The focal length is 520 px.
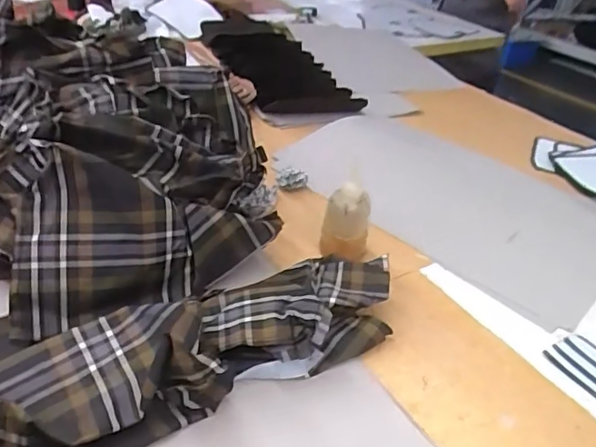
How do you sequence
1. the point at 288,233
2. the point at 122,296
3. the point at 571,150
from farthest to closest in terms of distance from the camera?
the point at 571,150 → the point at 288,233 → the point at 122,296

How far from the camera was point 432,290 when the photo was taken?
0.710 meters

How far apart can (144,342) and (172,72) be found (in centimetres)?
38.6

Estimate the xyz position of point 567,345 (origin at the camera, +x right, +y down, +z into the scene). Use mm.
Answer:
(325, 147, 630)

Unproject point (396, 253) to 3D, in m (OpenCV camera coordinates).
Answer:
(0.140, 0.043, 0.744)

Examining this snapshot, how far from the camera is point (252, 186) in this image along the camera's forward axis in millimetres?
746

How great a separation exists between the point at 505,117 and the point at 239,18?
2.483 feet

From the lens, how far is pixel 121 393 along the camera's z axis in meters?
0.488

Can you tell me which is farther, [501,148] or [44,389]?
[501,148]

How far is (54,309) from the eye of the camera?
0.556m

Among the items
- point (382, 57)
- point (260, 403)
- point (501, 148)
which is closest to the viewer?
point (260, 403)

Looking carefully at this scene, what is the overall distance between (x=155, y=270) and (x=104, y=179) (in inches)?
4.63

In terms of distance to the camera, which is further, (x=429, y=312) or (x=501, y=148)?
(x=501, y=148)

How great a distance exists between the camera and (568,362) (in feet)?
2.016

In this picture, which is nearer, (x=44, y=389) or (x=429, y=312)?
(x=44, y=389)

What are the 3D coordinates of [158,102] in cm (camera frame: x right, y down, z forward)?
(-17.6, -15.3, 66.1)

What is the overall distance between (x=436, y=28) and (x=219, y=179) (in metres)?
1.454

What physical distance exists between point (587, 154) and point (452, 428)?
73.9 cm

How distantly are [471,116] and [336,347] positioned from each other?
819 mm

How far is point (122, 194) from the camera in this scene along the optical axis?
1.817 feet

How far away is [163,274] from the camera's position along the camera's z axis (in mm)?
604

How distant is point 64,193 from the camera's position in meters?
0.556

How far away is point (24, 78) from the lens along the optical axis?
0.629m
